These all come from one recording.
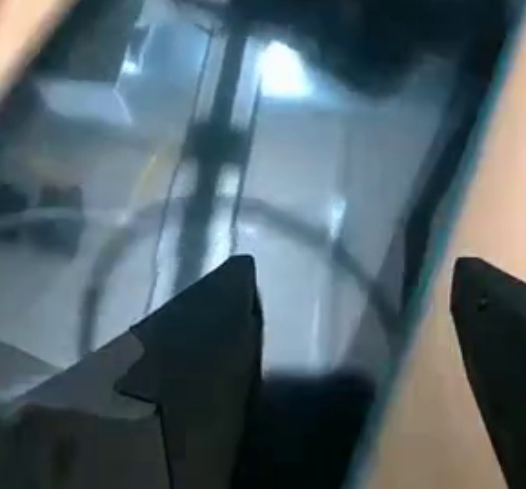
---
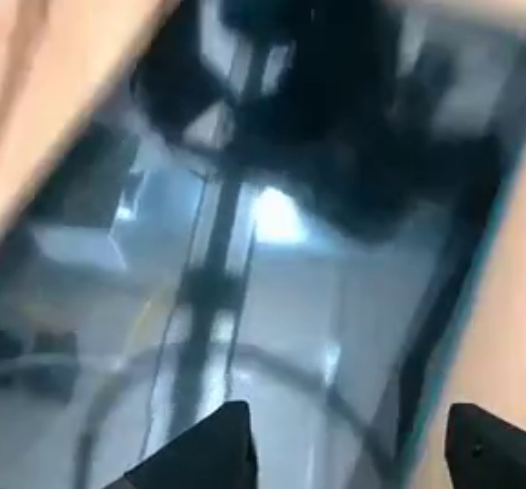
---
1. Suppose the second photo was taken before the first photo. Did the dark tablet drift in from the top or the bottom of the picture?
the bottom
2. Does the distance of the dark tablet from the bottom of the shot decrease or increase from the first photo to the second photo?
decrease
